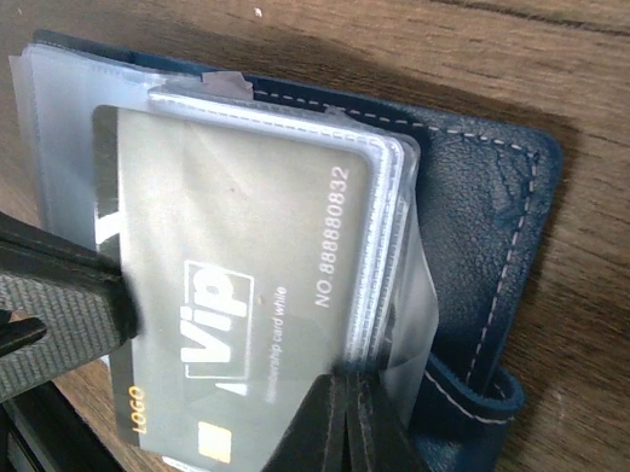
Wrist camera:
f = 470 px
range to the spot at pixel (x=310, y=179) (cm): 7.9
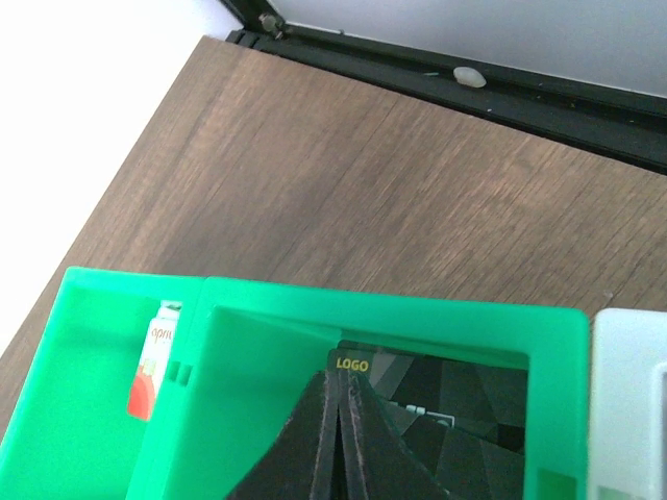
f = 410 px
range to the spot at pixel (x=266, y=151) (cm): 28.8
